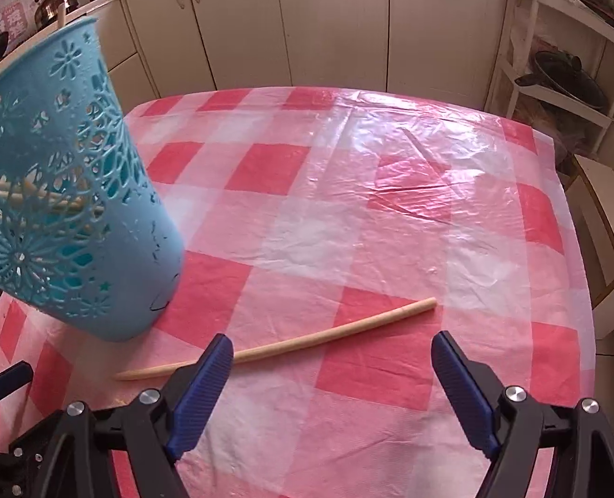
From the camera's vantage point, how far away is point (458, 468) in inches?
3.46

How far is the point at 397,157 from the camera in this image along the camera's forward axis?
203 millimetres

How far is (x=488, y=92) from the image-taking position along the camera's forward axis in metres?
0.743

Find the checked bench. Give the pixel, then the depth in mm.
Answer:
[379,239], 166 mm

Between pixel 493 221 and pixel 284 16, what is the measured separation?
1.027 m

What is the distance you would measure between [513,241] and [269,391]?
0.553 ft

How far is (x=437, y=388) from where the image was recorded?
113mm

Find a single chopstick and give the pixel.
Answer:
(323, 339)

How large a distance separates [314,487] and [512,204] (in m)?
0.213

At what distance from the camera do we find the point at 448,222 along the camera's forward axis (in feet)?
0.540

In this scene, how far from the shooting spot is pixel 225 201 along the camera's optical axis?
0.667ft

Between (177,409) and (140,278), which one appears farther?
(140,278)

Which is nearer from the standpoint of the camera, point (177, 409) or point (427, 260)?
point (177, 409)

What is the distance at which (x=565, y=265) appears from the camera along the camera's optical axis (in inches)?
5.29

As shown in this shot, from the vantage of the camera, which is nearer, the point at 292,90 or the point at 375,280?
the point at 375,280

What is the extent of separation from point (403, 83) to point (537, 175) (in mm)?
882

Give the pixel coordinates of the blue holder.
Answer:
(60,210)

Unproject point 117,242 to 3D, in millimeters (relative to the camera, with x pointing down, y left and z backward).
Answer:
(-4, 88, -113)

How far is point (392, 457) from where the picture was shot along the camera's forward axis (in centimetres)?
9.9

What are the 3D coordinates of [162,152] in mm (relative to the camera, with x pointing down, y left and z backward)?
(-100, 150, -259)
